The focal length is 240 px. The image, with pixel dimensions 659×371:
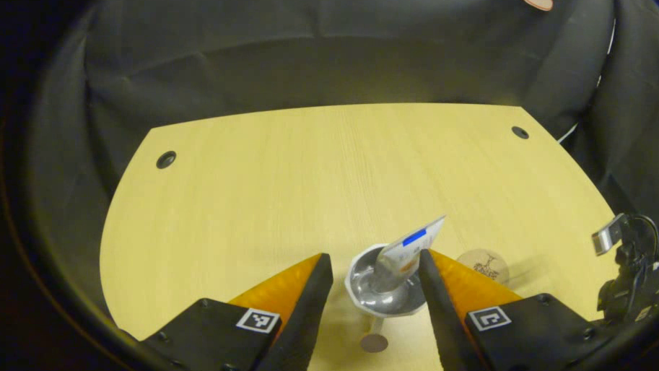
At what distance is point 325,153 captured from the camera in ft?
1.402

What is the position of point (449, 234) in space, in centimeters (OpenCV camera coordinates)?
(17.6, 8.9, 30.5)

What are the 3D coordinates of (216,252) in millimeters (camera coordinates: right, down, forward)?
(-173, 117, 300)

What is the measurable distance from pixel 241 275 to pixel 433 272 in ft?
0.855

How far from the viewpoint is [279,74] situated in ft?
1.622

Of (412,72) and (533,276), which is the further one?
(412,72)

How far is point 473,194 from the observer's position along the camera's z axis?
347 mm

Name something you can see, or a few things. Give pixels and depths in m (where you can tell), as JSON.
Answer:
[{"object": "cup", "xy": [382, 286]}, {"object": "toothpaste", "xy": [410, 243], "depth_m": 0.137}]

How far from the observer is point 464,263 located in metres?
0.268

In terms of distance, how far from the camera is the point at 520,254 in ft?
0.852

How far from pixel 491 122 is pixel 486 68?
18.9 centimetres

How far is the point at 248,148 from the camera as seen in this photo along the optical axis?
1.453 ft

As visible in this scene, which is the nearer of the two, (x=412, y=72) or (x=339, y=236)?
(x=339, y=236)

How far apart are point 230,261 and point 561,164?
0.778m

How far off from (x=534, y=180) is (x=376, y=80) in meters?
0.476

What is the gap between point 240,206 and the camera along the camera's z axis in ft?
1.160

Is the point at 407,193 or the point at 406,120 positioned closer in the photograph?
the point at 407,193

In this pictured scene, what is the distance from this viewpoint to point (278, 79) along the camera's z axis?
50.3 centimetres
